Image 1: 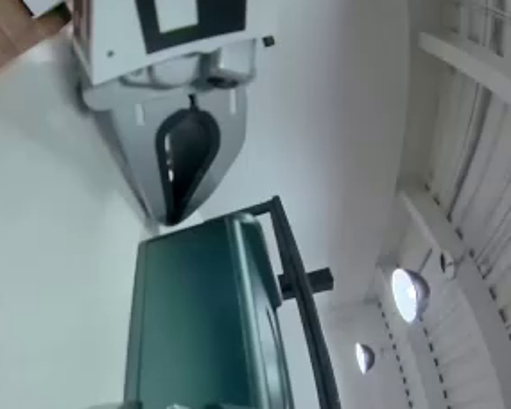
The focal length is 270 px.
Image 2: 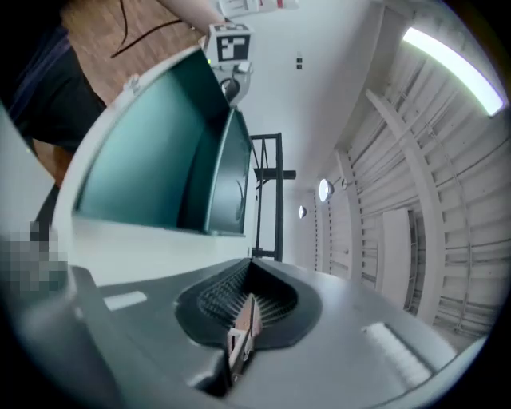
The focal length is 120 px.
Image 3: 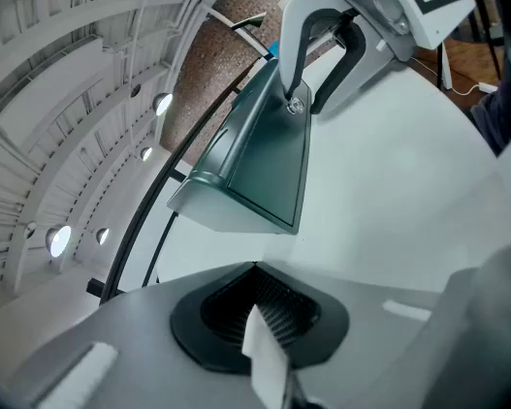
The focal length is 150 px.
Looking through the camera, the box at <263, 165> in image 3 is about 0.097 m away.
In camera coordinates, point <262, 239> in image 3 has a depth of 0.137 m.
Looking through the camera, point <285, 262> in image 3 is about 0.105 m away.
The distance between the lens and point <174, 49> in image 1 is 0.119 m.
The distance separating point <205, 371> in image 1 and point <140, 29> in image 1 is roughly 0.154 m.
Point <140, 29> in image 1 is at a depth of 0.104 m.
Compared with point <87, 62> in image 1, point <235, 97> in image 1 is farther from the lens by 0.081 m.
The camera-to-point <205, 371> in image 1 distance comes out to 0.106 m.
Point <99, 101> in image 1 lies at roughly 0.132 m from the camera.
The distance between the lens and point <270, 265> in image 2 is 0.094 m.
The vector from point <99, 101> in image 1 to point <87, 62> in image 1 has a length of 0.029 m.
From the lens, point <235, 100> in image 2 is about 0.234 m away.
